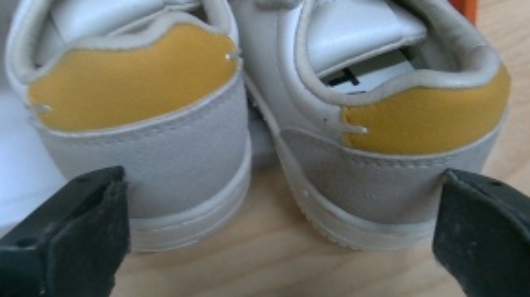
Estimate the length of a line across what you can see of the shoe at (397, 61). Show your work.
Real span ≈ 6.3 cm
Edges: (264, 120), (475, 28)
Span in pixels = √((475 - 264)² + (120 - 28)²) = 230 px
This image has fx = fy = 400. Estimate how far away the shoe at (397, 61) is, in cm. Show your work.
Distance from the camera = focal length · real span / span in pixels = 400 · 6.3 / 230 = 11.0 cm
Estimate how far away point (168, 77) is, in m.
0.086
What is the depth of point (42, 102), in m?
0.091
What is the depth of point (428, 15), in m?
0.113
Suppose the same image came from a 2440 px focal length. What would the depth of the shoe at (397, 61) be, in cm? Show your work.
Distance from the camera = focal length · real span / span in pixels = 2440 · 6.3 / 230 = 66.8 cm
